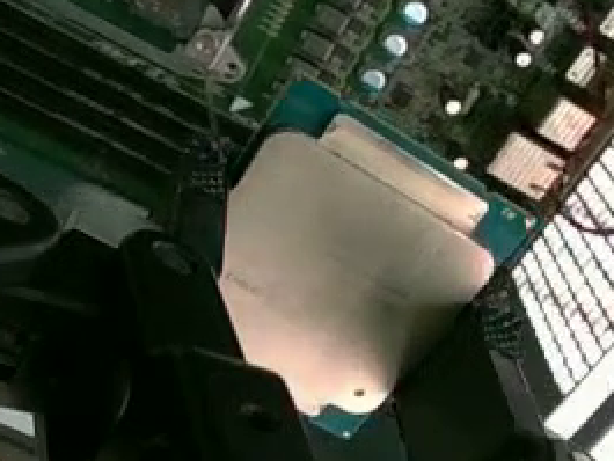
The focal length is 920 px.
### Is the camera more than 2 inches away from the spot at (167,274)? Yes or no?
Yes

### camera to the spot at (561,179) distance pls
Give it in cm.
About 32.2 centimetres

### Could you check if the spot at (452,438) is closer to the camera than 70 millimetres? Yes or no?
No

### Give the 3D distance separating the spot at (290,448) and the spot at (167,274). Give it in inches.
About 1.2 inches

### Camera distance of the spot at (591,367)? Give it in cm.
About 23.3 centimetres

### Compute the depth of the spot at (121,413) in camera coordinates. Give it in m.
About 0.097 metres

